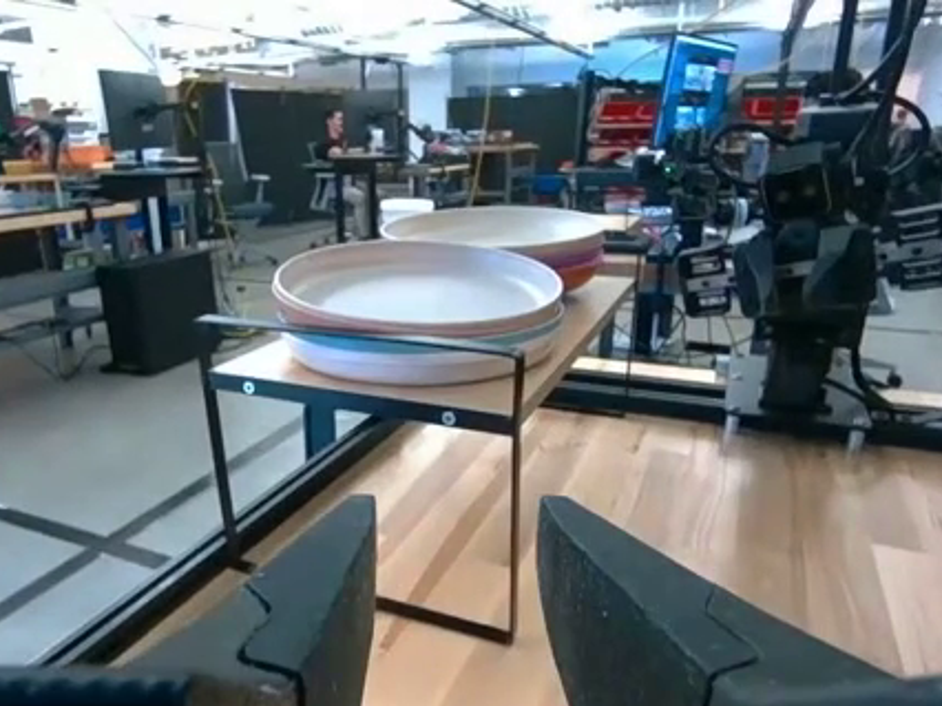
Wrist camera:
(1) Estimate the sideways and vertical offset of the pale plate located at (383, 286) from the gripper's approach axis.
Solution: The gripper should go 2.4 centimeters left and 3.9 centimeters down.
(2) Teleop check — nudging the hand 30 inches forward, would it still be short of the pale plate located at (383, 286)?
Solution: No
